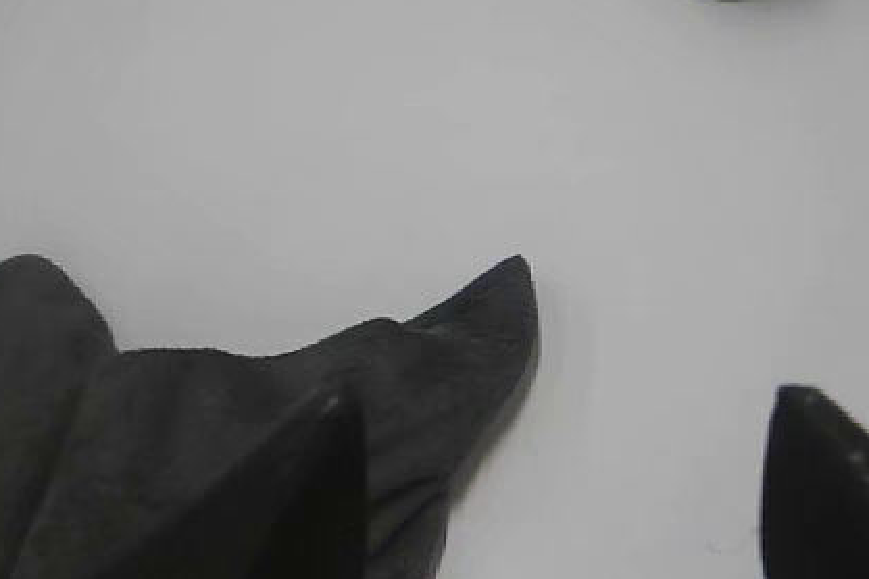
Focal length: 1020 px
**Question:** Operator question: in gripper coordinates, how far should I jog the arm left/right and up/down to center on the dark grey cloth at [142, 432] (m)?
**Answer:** 0.119 m to the left and 0.096 m down.

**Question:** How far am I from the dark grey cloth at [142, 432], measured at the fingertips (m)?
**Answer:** 0.215 m.

